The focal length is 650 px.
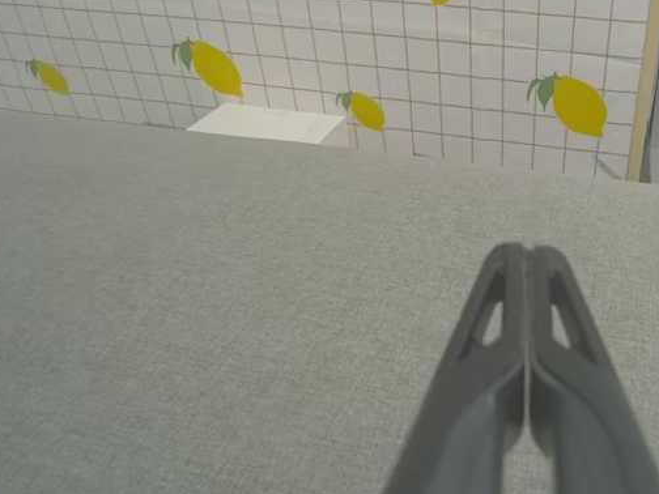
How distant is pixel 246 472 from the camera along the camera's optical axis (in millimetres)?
271

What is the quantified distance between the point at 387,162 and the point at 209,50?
727 mm

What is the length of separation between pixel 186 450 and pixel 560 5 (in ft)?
2.489

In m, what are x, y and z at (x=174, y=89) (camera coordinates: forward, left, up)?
(1.190, 0.255, 0.270)

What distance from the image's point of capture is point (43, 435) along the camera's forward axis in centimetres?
30.5

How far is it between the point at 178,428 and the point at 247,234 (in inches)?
5.41

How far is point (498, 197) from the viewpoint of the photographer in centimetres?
41.1

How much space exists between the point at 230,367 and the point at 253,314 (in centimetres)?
3.5

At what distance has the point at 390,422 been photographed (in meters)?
0.277

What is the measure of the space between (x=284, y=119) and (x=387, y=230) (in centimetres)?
73.0

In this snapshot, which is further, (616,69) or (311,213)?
(616,69)

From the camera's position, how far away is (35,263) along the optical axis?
0.405 metres

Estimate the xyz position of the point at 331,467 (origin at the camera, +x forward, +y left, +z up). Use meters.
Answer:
(0.265, -0.002, -0.085)

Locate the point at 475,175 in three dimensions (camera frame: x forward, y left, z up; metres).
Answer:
(0.440, -0.100, 0.049)

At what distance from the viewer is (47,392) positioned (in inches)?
12.73

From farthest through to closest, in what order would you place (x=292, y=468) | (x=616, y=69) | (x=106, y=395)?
(x=616, y=69)
(x=106, y=395)
(x=292, y=468)

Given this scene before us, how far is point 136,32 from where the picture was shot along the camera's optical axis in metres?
1.152

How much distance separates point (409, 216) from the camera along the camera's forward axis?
15.90 inches

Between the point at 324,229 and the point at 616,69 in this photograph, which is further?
the point at 616,69

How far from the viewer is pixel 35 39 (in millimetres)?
1260

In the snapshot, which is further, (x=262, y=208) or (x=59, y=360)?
(x=262, y=208)

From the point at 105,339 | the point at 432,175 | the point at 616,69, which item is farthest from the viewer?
the point at 616,69

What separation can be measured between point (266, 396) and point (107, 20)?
1.023m
